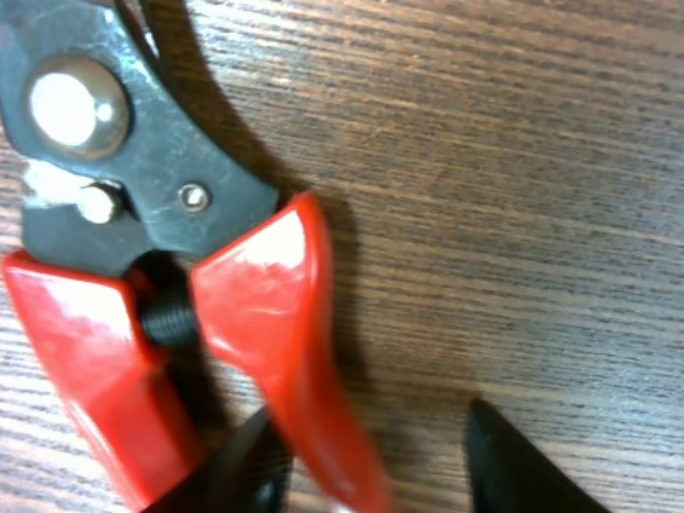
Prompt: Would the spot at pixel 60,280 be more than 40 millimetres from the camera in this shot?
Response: yep

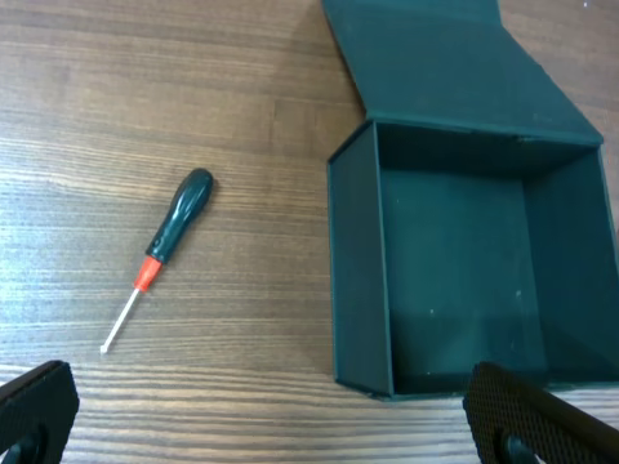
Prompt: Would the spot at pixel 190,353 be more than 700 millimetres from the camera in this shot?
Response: nope

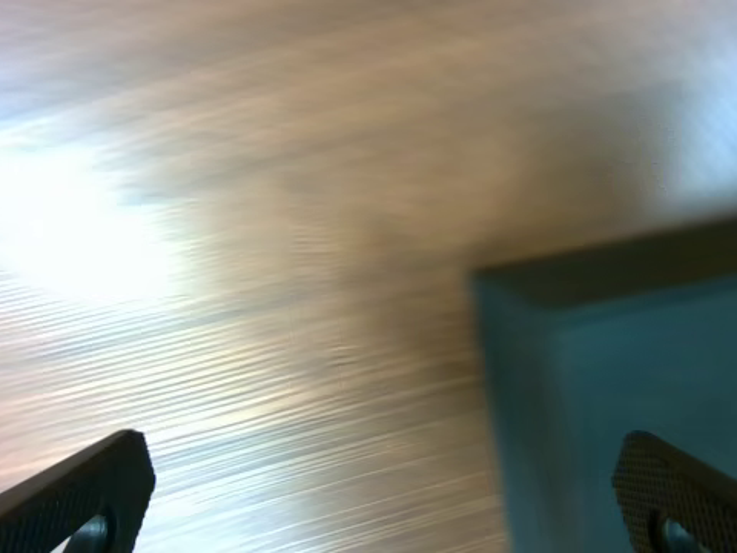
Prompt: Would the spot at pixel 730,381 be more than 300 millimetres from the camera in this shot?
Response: nope

